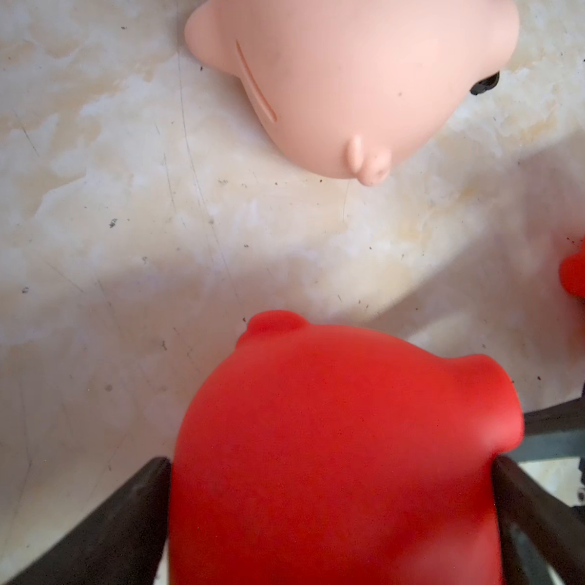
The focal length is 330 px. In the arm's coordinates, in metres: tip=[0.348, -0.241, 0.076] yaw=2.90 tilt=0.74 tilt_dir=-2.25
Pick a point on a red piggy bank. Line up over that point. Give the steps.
Red piggy bank: at (343, 435)
Where the gripper would land: (327, 475)
Error right in the image ≈ -0.005 m (as if seen from straight overhead; perspective puts the point's pixel right of the landing spot)
Error up in the image ≈ 0.014 m
Image right, in the arm's axes = (cos(yaw), sin(yaw)) = (cos(2.90), sin(2.90)) = (-0.971, 0.239)
Image up, in the arm's axes = (-sin(yaw), cos(yaw)) = (-0.239, -0.971)
Move = error right * image right + error up * image up = -0.005 * (-0.971, 0.239) + 0.014 * (-0.239, -0.971) = (0.002, -0.015) m
Target = tip + move = (0.348, -0.241) + (0.002, -0.015) = (0.350, -0.256) m
Distance to move = sqrt(0.002^2 + (-0.015)^2) = 0.015 m
Lined up already (within 0.02 m)? 0.015 < 0.02, so yes
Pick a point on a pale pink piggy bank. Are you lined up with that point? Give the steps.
Pale pink piggy bank: at (357, 74)
Where the gripper would land: (327, 475)
Error right in the image ≈ 0.007 m
Error up in the image ≈ 0.117 m
Image right, in the arm's axes = (cos(yaw), sin(yaw)) = (cos(2.90), sin(2.90)) = (-0.971, 0.239)
Image up, in the arm's axes = (-sin(yaw), cos(yaw)) = (-0.239, -0.971)
Move = error right * image right + error up * image up = 0.007 * (-0.971, 0.239) + 0.117 * (-0.239, -0.971) = (-0.035, -0.112) m
Target = tip + move = (0.348, -0.241) + (-0.035, -0.112) = (0.313, -0.353) m
Distance to move = sqrt((-0.035)^2 + (-0.112)^2) = 0.117 m
Lined up (within 0.02 m)? 0.117 >= 0.02, so no
